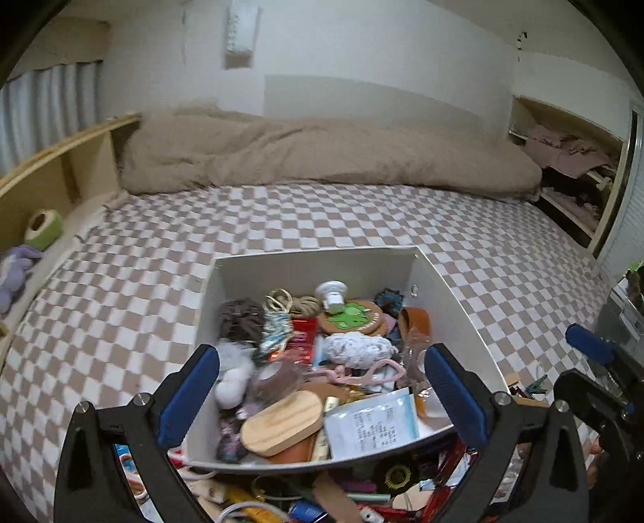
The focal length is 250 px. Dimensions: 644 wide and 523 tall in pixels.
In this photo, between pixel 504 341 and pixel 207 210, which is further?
pixel 207 210

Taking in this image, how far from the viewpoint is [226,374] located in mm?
247

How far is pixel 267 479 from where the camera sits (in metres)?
0.185

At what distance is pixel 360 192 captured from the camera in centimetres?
77.8

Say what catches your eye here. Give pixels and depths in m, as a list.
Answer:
- pink clip (361, 381): 0.258 m
- wooden block (282, 421): 0.208 m
- green coaster (352, 316): 0.360 m
- box (451, 297): 0.284 m
- white packet (372, 423): 0.214 m

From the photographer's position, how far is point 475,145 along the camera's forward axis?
87.1 centimetres

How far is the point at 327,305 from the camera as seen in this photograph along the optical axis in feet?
1.189

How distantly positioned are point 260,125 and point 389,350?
33.99 inches

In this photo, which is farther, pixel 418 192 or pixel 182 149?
pixel 418 192

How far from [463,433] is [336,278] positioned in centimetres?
31.3

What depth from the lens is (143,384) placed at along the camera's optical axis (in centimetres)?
25.6

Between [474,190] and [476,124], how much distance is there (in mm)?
547

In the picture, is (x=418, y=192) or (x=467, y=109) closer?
(x=418, y=192)

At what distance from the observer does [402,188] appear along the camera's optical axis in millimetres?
844

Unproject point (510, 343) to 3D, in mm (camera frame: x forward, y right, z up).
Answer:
(349, 360, -129)

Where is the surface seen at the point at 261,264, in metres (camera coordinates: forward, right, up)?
(0.334, -0.080, 0.016)

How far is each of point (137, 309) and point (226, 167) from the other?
57.1 cm

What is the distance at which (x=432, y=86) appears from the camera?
84.8 cm
